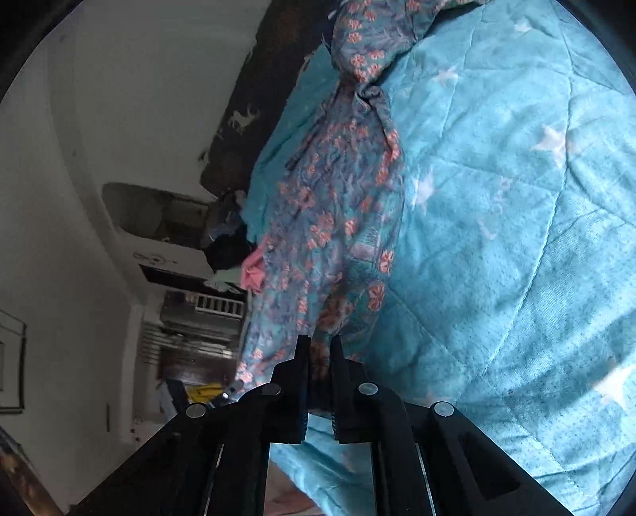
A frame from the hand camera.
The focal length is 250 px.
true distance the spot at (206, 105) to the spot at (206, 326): 371.3 cm.
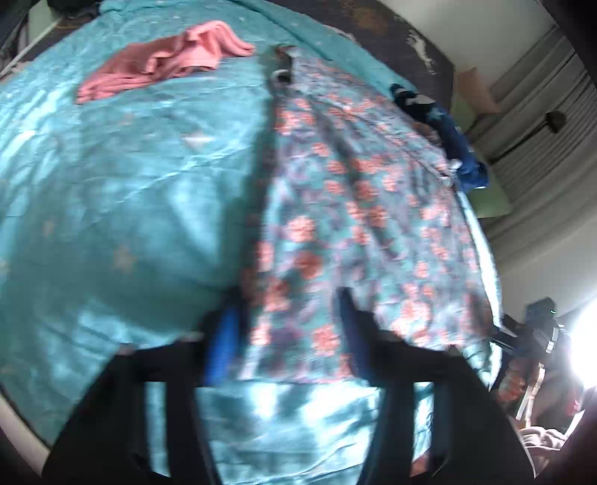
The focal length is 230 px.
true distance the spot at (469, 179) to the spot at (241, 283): 62.5 cm.
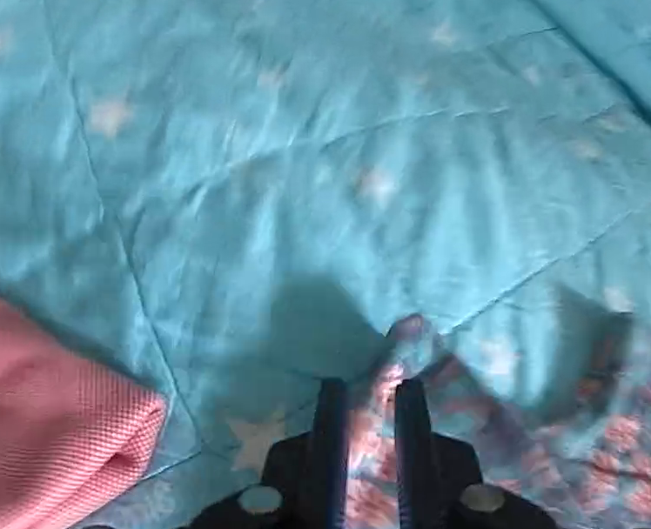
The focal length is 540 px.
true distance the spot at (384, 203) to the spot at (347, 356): 7.0 cm.
